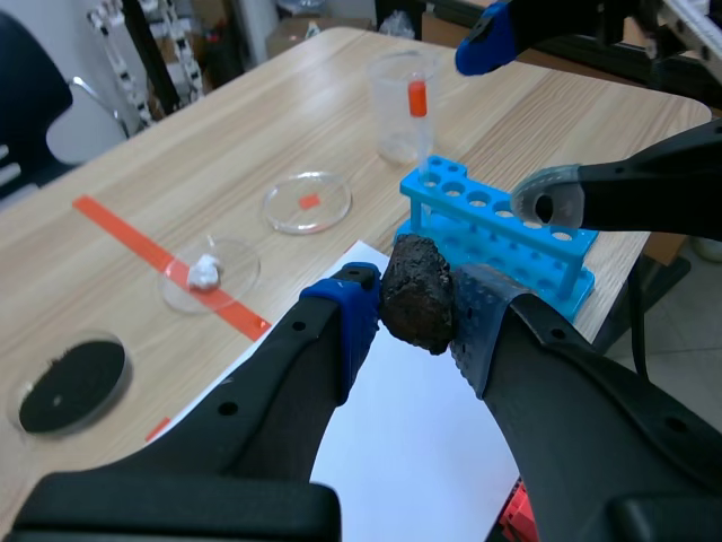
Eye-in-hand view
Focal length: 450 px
- distance from camera to the rough dark mineral at 417,291 in inches?
- 5.1 inches
- distance from camera to the surface at 565,498 in inches?
- 3.5 inches
- distance from camera to the surface at 516,287 in inches?
- 4.6 inches
- distance from camera to the surface at 434,514 in inches?
- 10.4 inches
- distance from camera to the surface at 340,265 in inches?
- 15.8 inches
